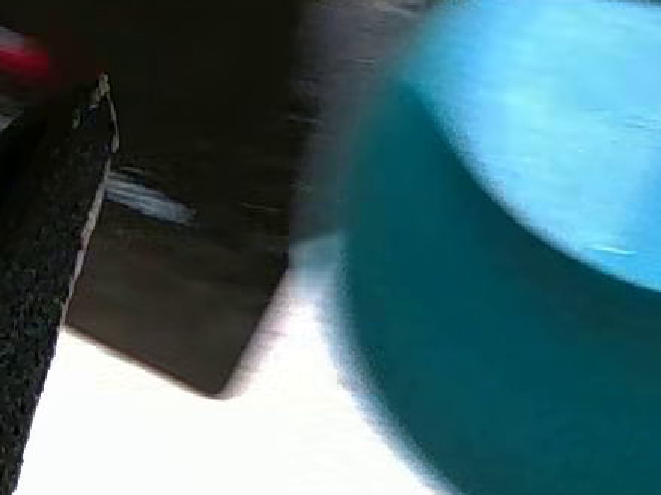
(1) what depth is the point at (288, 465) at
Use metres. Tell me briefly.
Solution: The distance from the camera to the point at (288, 465) is 0.242 metres.
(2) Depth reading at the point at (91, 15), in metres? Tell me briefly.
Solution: In camera coordinates, the point at (91, 15) has a depth of 0.184 metres.
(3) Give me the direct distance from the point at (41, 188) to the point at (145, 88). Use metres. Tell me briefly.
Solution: Going straight from the point at (41, 188) to the point at (145, 88) covers 0.093 metres.
